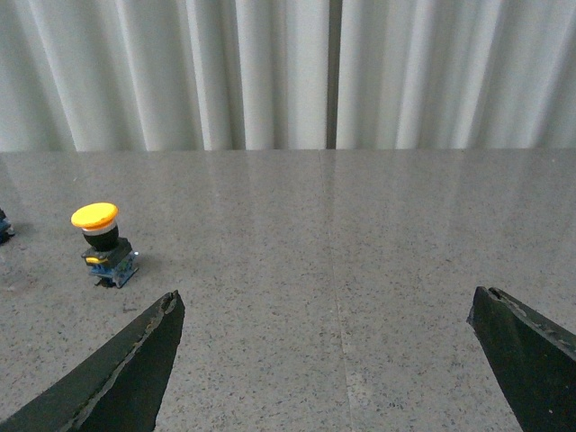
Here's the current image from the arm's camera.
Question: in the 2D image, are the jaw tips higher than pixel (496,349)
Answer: yes

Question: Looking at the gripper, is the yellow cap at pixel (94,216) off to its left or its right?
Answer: left

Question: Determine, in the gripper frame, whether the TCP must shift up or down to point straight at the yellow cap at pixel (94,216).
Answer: down

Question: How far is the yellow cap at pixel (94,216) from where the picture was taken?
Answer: 320mm

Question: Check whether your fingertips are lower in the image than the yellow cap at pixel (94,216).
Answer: yes

